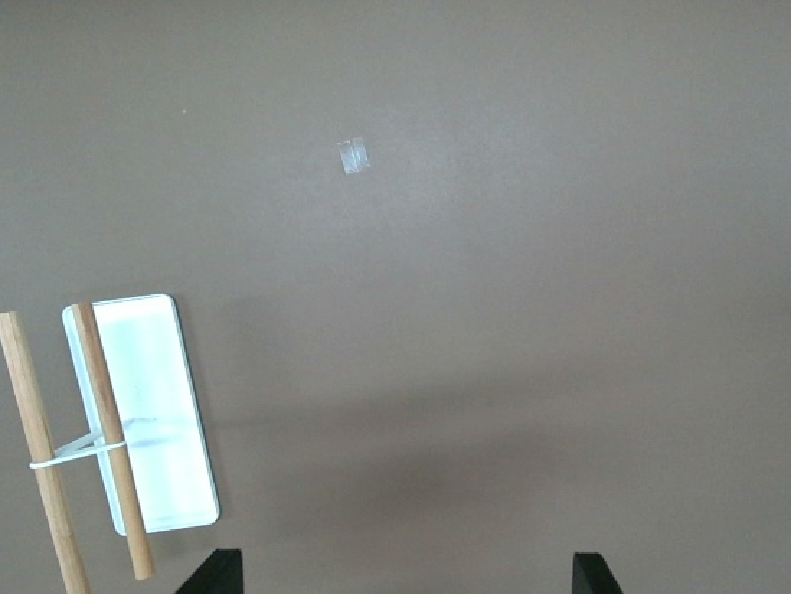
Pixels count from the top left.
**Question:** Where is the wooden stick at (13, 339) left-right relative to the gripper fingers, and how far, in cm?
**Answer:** 31 cm left

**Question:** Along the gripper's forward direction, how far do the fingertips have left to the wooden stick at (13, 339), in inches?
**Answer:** around 10 in

